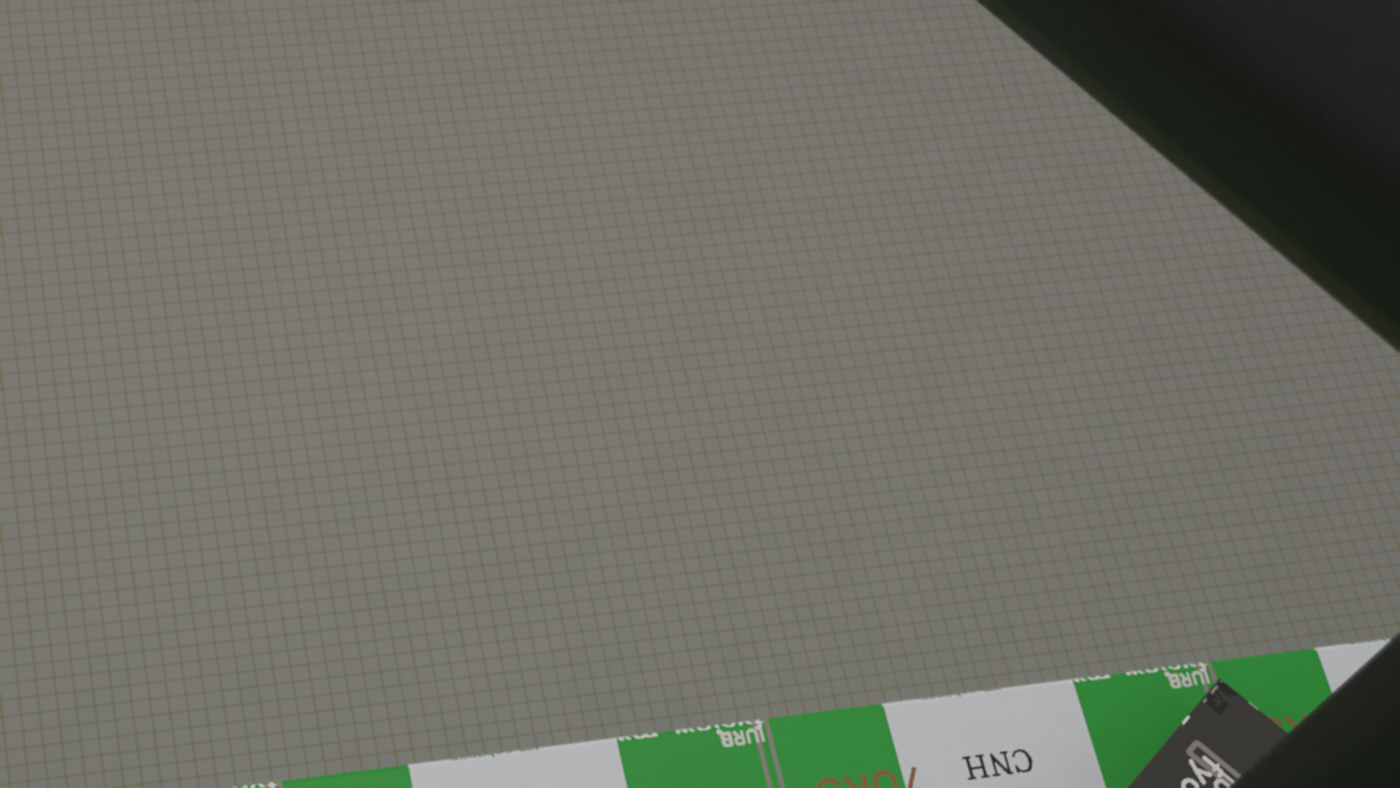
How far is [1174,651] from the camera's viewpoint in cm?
199.3

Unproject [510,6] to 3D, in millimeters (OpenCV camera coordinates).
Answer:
(-147, -300, 2187)

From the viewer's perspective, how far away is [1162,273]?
2168 millimetres

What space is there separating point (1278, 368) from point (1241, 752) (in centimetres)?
129.3

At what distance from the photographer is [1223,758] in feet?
2.888

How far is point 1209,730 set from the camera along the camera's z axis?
885 millimetres

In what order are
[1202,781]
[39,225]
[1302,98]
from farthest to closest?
[39,225]
[1202,781]
[1302,98]

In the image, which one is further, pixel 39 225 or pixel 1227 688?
pixel 39 225

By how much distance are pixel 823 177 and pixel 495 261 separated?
0.887ft

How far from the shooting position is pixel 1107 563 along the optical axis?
6.631 ft

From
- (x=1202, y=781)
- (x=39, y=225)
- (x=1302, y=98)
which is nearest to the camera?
(x=1302, y=98)

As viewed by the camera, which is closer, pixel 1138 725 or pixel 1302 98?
pixel 1302 98

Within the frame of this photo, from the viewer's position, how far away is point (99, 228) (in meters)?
2.012

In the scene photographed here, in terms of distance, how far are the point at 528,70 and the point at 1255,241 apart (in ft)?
1.902

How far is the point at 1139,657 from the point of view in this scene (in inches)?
78.16

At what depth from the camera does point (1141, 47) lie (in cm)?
27.1

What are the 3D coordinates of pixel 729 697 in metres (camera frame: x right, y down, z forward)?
(0.020, 0.205, 1.909)

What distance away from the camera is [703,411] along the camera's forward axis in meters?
2.025

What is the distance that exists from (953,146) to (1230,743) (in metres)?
1.346

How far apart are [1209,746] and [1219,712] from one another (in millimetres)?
13

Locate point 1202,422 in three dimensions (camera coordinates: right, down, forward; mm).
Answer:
(374, 21, 2101)

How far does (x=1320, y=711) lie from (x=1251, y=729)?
2.084 ft
